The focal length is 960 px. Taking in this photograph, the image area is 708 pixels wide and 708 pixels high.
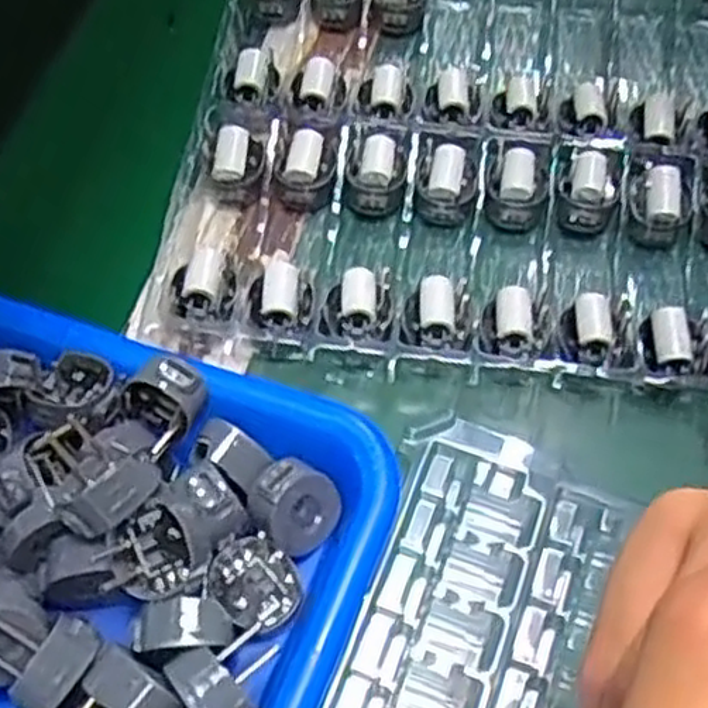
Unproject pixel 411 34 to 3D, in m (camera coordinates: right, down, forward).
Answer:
(0.026, -0.143, 0.427)

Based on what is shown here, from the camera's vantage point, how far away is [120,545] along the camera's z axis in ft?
0.899

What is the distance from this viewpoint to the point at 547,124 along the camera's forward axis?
0.384 meters

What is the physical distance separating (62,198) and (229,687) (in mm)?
407

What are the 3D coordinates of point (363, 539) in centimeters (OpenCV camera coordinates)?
(0.3, 5.5, 28.5)

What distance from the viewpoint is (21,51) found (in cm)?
120.9

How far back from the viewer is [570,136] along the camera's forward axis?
0.381 meters

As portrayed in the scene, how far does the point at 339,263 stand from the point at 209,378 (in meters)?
0.083

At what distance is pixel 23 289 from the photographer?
0.634 meters

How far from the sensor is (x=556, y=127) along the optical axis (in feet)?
1.259

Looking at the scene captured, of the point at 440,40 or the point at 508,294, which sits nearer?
the point at 508,294

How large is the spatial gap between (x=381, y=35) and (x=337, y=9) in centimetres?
2.3

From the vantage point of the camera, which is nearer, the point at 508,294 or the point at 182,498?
the point at 182,498

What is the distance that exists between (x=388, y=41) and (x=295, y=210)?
105 millimetres

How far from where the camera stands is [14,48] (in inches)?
47.46

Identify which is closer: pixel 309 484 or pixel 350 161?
pixel 309 484

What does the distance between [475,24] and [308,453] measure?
240mm

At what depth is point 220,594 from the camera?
28.7 centimetres

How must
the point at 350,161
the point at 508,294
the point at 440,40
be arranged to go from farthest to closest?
1. the point at 440,40
2. the point at 350,161
3. the point at 508,294

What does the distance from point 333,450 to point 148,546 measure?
0.200 ft

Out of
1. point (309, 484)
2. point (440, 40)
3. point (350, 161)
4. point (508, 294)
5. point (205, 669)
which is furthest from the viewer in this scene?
point (440, 40)

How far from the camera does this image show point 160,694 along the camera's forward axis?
0.843ft

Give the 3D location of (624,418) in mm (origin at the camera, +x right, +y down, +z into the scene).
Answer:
(97, 23, 342)
